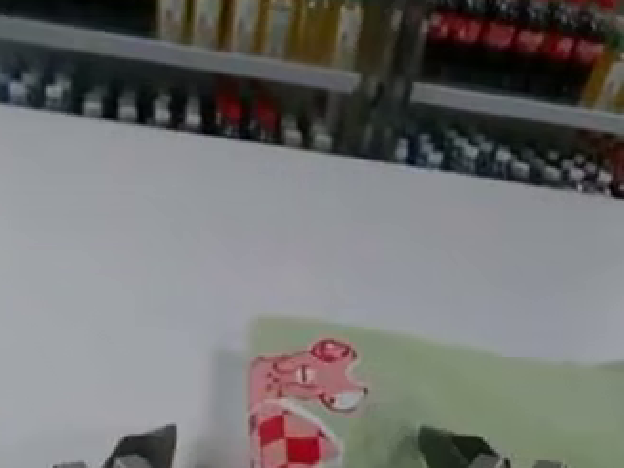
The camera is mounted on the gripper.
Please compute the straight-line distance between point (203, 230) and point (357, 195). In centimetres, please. 15.9cm
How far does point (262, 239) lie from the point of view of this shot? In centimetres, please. 40.6cm
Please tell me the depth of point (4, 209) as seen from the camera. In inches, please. 14.4in
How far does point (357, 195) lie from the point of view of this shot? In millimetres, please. 513mm
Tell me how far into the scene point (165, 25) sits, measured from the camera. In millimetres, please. 1233mm
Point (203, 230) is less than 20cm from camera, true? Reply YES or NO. NO
